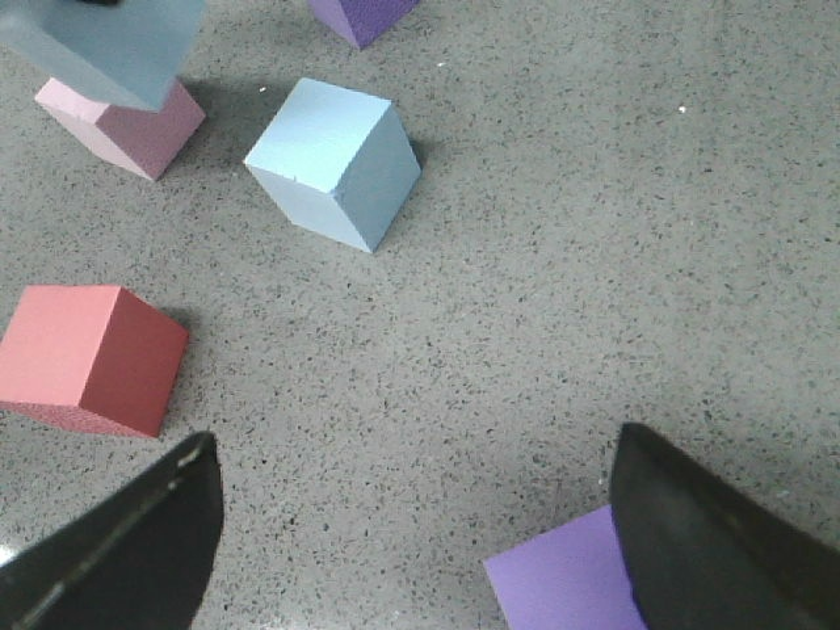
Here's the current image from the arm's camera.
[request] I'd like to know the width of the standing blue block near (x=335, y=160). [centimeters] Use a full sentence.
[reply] Side to side, the width of the standing blue block near (x=335, y=160) is about 8 cm.
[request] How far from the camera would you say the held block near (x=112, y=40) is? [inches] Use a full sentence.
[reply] The distance between the lens and the held block near (x=112, y=40) is 12 in.
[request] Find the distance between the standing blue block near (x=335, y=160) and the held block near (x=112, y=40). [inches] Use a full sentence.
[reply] Measured in 3D, the distance from the standing blue block near (x=335, y=160) to the held block near (x=112, y=40) is 4 in.
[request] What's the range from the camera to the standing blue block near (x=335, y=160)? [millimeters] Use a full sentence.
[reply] The camera sees the standing blue block near (x=335, y=160) at a depth of 317 mm.
